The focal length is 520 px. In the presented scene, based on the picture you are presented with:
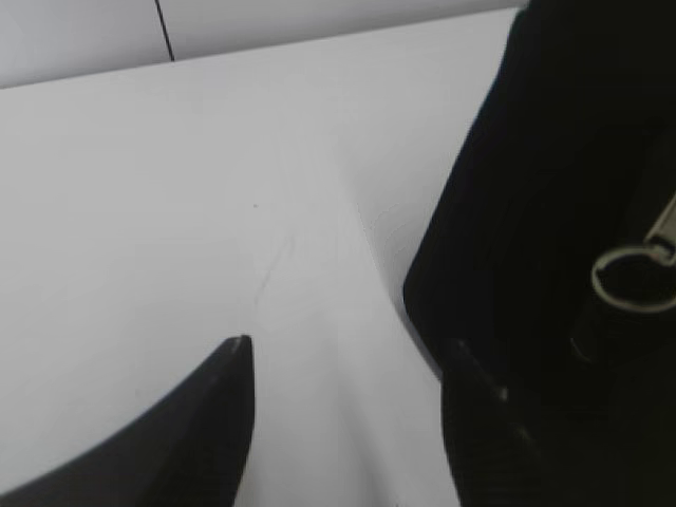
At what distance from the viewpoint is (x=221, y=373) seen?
0.097 metres

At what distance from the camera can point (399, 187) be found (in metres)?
0.338

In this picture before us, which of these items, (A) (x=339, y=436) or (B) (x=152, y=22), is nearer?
(A) (x=339, y=436)

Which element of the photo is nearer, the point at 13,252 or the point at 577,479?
the point at 577,479

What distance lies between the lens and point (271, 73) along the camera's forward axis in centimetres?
41.7

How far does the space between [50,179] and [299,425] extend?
0.227 metres

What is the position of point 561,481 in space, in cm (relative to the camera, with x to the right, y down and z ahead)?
(2.8, 3.1, 6.7)

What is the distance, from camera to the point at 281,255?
0.957 feet

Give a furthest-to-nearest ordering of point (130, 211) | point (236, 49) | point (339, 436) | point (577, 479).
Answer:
point (236, 49), point (130, 211), point (339, 436), point (577, 479)

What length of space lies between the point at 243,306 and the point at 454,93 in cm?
25.7

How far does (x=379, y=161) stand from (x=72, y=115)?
0.222m

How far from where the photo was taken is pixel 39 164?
13.31 inches

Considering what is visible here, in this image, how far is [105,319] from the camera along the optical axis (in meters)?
0.259

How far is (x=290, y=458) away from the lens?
0.217 meters

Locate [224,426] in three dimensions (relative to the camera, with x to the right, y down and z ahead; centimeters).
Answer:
(-2.1, 3.4, 9.4)

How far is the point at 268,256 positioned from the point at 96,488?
0.228m

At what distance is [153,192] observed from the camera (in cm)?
32.1

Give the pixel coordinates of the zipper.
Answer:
(665, 222)
